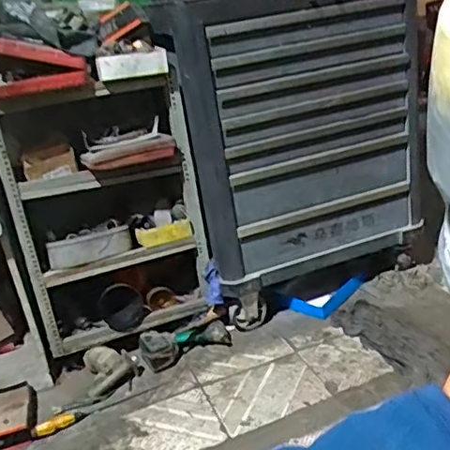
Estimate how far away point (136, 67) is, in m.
1.51
